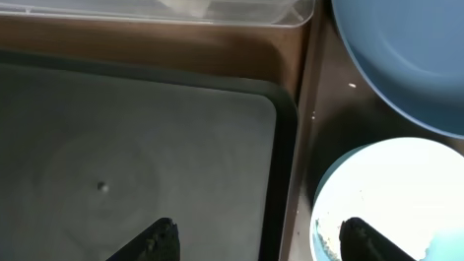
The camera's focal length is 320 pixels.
Along the approach vector, what's the offset from the TCP to the black tray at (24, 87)? Round it.
Answer:
Looks like 0.15 m.
Quick one: is the black tray leftward of the tool tip? (yes/no)
Answer:
yes
